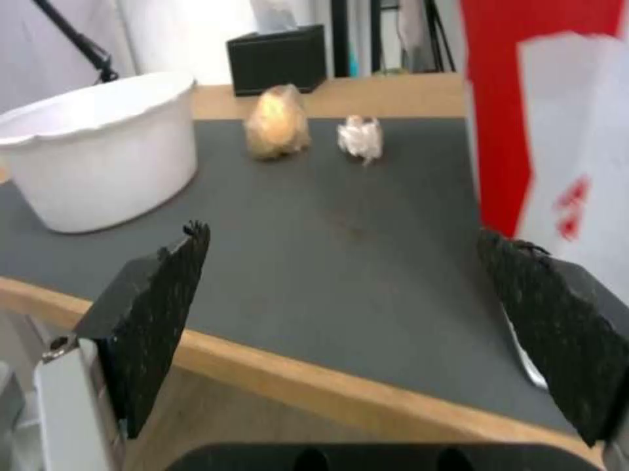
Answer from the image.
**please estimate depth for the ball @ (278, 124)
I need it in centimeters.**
The ball @ (278, 124) sits about 41.9 cm away.

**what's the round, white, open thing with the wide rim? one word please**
bowl

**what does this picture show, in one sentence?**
it shows a gripper's view of a grey table with a few everyday items on it, including a white tub and some small wrapped or crumpled things.

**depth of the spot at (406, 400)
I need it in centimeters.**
It's 18.6 cm away.

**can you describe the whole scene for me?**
a gripper with two dark, rough-edged fingers is held over a dark grey tabletop with a light wood edge. on the table there's a white round container on the left, a yellowish item in clear plastic and a crumpled white piece near the back, and something large in red and white on the right. a black box with a tissue sticking out sits behind them.

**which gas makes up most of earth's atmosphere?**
nitrogen

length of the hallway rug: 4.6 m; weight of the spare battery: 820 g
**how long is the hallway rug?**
4.6 m

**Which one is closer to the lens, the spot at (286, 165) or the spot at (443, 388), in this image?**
Going with the spot at (443, 388).

